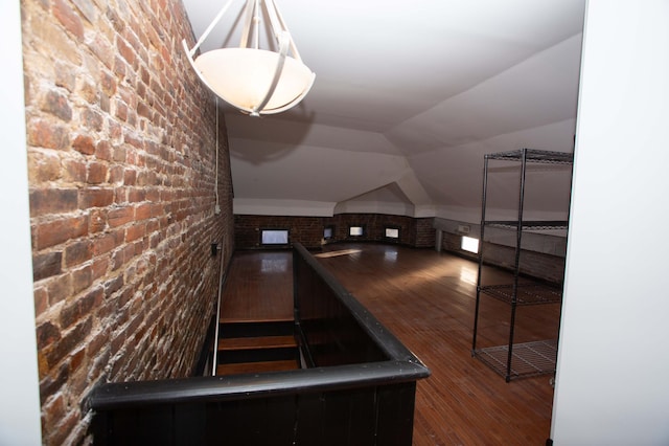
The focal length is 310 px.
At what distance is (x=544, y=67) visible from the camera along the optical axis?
8.27 ft

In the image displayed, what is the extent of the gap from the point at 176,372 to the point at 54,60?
71.5 inches

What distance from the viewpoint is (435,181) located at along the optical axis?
21.1ft

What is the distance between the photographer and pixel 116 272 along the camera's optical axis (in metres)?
1.08

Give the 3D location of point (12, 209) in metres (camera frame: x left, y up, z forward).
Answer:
(0.64, 0.03, 0.61)

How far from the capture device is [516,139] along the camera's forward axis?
3.73 metres

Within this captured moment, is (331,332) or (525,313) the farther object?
(525,313)

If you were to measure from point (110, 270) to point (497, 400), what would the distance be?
2671 millimetres

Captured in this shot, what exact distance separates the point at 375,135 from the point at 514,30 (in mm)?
3354

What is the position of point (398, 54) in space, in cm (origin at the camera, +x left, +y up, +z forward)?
(-52, 136, 249)

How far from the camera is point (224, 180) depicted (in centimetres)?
489

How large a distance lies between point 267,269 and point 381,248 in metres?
3.67

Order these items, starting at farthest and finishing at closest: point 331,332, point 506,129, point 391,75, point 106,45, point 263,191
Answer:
1. point 263,191
2. point 506,129
3. point 391,75
4. point 331,332
5. point 106,45

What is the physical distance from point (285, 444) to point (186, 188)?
1.68m

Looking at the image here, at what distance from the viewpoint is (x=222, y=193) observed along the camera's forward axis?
462 cm

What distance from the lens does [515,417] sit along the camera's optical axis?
85.5 inches

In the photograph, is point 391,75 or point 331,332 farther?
point 391,75

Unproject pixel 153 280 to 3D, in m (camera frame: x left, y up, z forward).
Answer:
(0.87, -0.27, 1.47)

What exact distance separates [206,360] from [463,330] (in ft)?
9.11

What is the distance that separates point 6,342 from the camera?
0.63 metres

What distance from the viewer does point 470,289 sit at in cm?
507

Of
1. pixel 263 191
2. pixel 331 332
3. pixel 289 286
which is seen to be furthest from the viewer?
pixel 263 191
